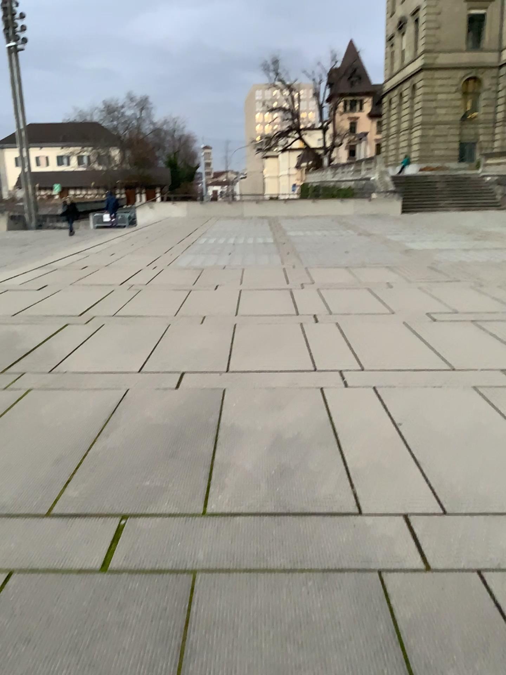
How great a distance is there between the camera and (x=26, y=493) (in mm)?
2836

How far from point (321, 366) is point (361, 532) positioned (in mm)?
2352

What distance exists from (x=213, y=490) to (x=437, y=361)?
269cm

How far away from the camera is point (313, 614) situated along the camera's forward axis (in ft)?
6.64

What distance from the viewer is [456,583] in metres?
2.18

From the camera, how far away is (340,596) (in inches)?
83.3

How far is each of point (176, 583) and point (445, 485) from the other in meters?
1.48

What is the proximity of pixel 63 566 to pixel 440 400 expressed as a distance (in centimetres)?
278

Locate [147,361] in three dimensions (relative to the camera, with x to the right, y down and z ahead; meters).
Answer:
(-0.91, 0.27, 4.87)

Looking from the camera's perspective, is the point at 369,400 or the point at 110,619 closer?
the point at 110,619

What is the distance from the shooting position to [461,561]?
230 cm

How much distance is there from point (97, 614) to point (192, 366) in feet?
9.24

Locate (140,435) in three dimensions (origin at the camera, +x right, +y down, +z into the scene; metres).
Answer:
(-0.70, 0.65, 3.49)

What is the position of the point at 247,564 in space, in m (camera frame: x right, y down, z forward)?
(-0.02, 0.96, 2.30)

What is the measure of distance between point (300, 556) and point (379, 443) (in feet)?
3.90

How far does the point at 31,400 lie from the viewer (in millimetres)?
4039

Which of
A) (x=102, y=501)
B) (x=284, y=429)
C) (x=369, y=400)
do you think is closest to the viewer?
(x=102, y=501)

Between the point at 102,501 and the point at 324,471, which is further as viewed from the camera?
the point at 324,471

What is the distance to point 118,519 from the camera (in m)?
2.62

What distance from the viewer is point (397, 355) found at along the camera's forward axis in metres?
4.96

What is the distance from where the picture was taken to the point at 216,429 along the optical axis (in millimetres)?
3574

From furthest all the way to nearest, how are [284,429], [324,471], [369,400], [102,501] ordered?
[369,400]
[284,429]
[324,471]
[102,501]
